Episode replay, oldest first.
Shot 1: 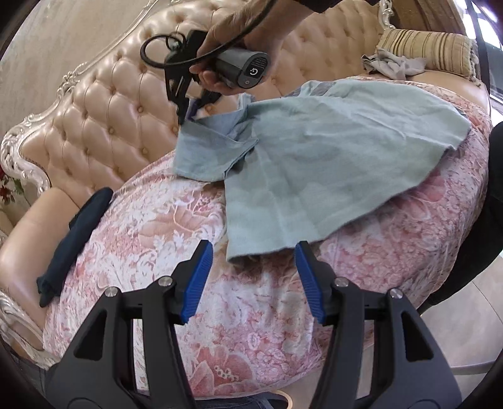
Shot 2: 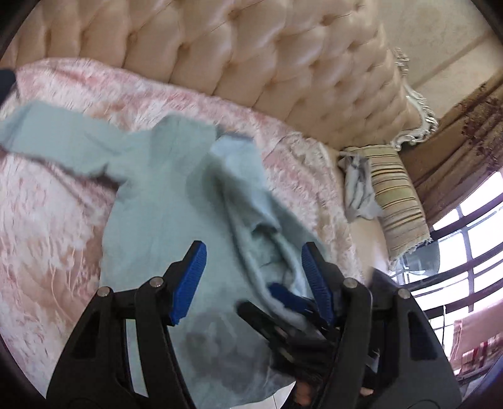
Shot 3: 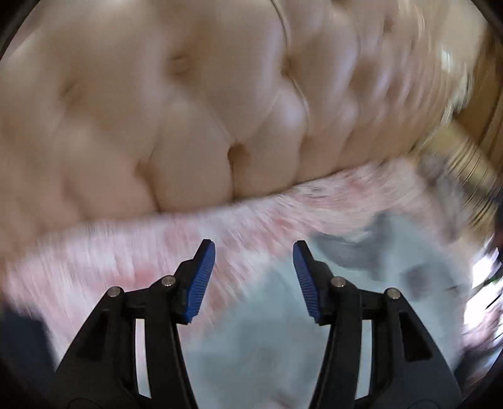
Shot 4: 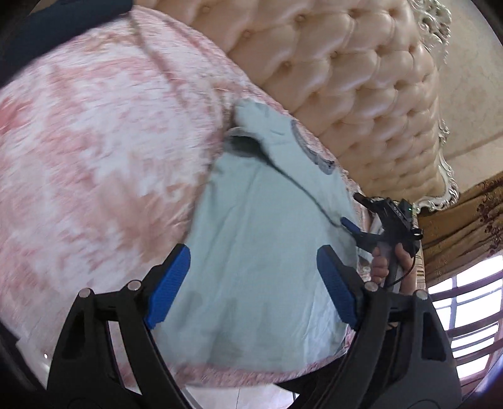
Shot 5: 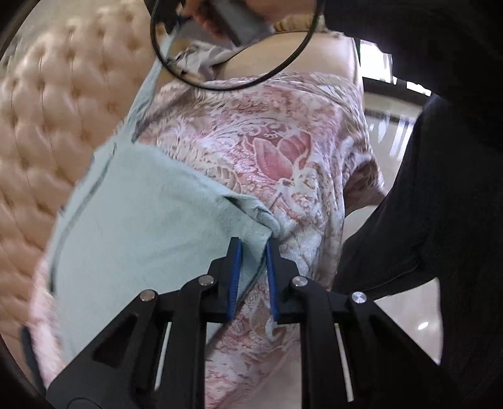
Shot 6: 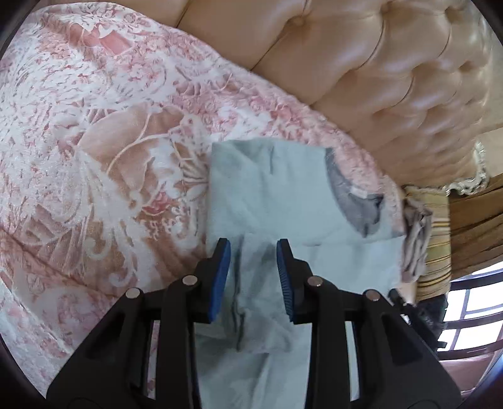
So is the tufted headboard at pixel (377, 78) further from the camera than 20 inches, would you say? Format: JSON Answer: {"result": false}
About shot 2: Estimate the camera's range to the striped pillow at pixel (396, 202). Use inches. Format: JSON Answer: {"result_in": 25.9}
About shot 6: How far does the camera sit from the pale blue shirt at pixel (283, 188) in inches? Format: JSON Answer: {"result_in": 6.1}
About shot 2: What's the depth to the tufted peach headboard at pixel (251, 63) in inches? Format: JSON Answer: {"result_in": 15.6}
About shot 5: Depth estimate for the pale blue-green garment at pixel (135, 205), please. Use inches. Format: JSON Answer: {"result_in": 6.6}
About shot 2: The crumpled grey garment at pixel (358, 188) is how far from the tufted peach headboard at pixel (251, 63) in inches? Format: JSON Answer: {"result_in": 19.8}
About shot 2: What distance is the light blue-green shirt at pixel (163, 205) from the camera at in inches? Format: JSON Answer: {"result_in": 8.9}
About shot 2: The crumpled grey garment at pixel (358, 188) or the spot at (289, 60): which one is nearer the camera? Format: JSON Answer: {"result": "spot at (289, 60)"}
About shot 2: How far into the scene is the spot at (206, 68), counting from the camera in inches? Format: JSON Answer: {"result_in": 14.8}
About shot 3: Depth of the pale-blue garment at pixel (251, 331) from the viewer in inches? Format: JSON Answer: {"result_in": 8.1}
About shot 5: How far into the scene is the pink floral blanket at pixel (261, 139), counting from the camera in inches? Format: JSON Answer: {"result_in": 6.8}
